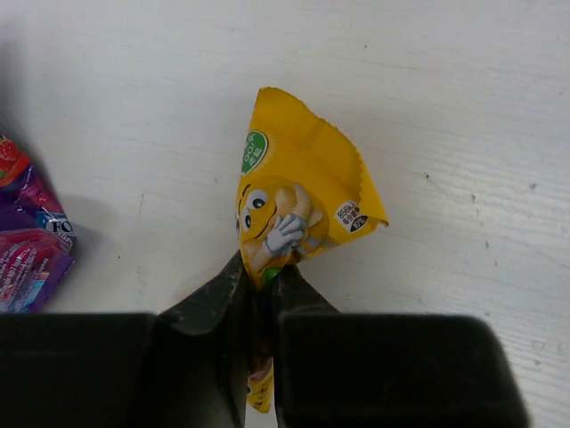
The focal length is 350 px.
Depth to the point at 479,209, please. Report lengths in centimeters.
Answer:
13.3
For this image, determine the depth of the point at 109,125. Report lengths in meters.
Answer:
0.178
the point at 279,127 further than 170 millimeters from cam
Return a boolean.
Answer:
False
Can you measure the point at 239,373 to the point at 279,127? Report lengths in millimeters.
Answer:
76
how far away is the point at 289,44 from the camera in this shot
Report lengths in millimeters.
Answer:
147
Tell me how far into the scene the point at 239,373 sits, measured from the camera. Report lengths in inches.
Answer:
3.9
